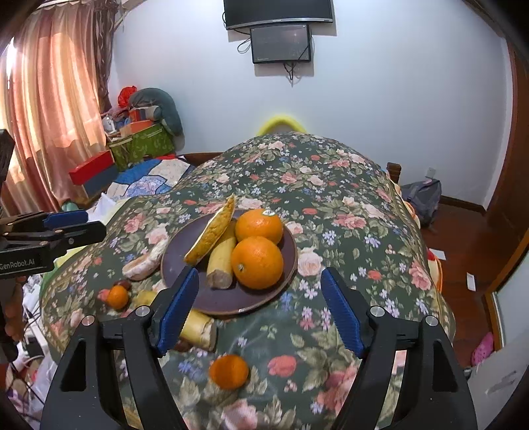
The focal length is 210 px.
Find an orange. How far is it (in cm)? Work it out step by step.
Pixel: (256, 259)
Opposite edges: (247, 238), (267, 288)
Size in the image = √((267 − 247)² + (288 − 238)²) = 54 px
Physical size ≈ 6.1 cm
Distance from the camera = focal length × physical size / size in the image = 210 × 6.1 / 54 = 23.7 cm
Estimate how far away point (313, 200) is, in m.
0.411
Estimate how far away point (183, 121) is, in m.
1.561
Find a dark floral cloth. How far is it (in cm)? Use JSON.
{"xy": [347, 220], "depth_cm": 34.3}
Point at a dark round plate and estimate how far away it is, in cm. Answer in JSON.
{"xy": [234, 300], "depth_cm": 23.1}
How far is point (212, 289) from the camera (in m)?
0.250
